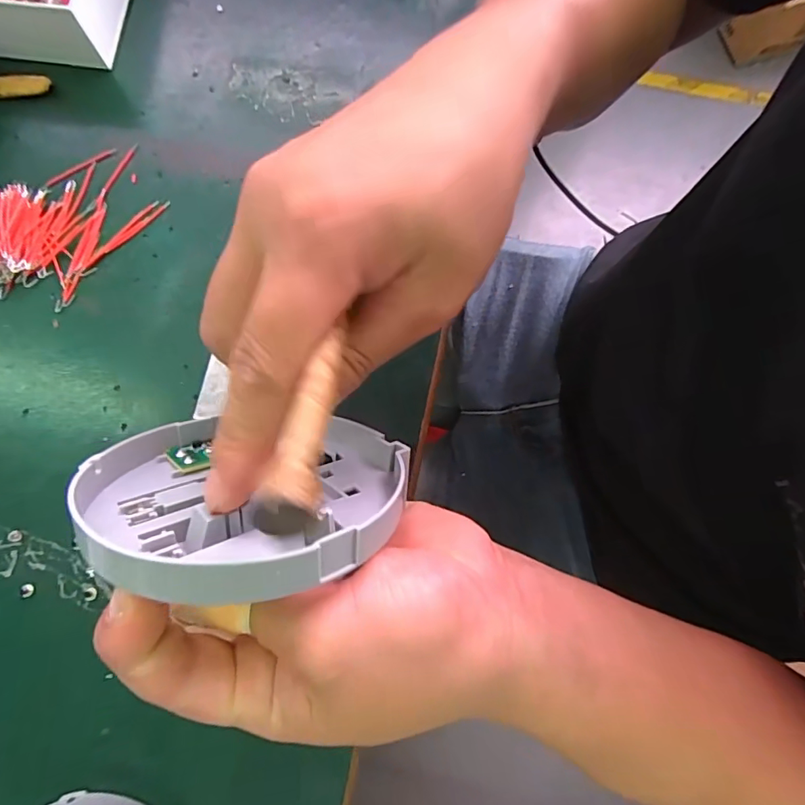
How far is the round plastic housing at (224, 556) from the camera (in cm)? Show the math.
Edges: (68, 511), (403, 511)
Actual span ≈ 11.6 cm
Apparent span = 403 − 68 = 335 px
Focal length ≈ 490 px
Depth = focal length × actual span ÷ apparent span = 490 × 11.6 ÷ 335 = 17.0 cm
